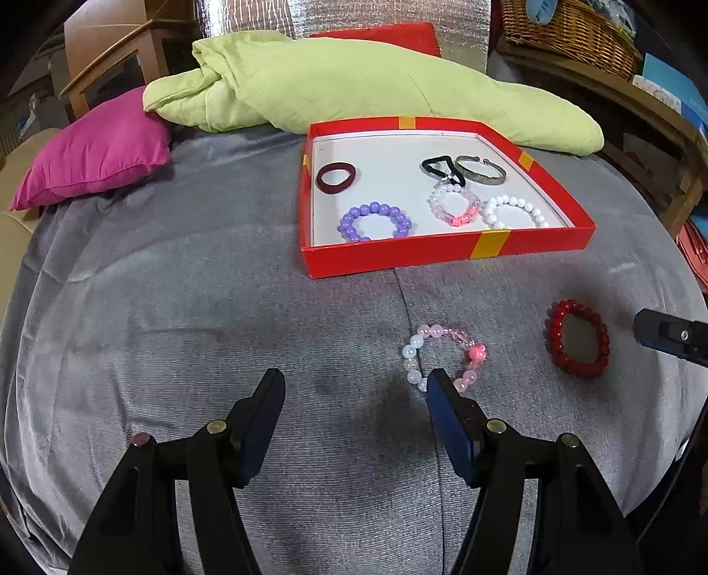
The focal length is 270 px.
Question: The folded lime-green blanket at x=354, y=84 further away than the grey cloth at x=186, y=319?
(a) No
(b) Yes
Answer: (b) Yes

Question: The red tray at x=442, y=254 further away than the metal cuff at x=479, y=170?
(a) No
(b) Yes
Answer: (a) No

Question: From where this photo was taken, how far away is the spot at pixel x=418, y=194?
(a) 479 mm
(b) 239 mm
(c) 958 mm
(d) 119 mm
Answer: (b) 239 mm

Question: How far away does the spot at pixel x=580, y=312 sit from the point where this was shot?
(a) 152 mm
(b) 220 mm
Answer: (a) 152 mm

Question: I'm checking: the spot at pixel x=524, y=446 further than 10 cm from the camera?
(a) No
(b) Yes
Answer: (a) No

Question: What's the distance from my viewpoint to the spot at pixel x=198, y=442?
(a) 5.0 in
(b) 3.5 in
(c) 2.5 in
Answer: (c) 2.5 in

